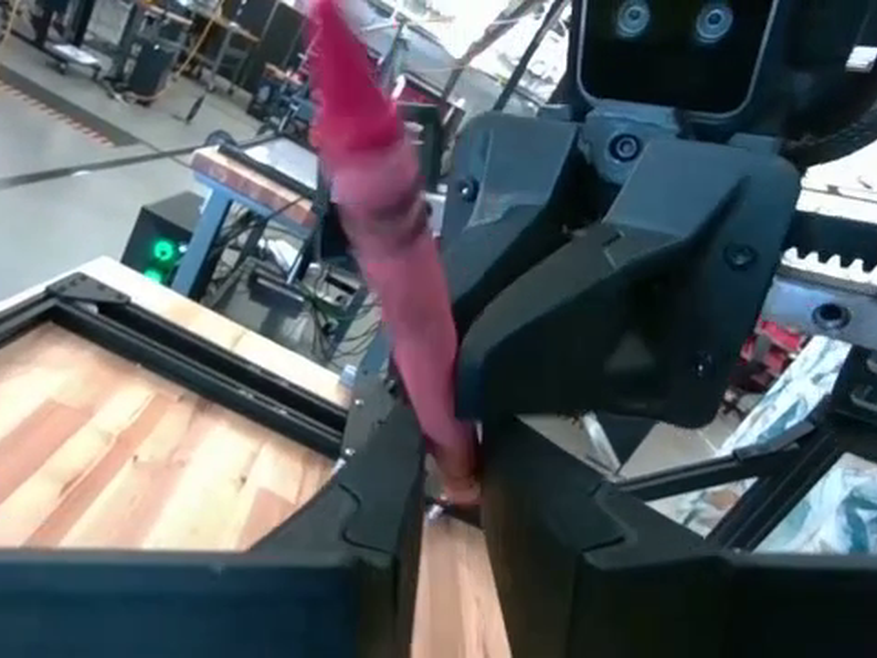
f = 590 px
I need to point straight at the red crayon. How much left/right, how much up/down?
1 cm to the left, then 5 cm up

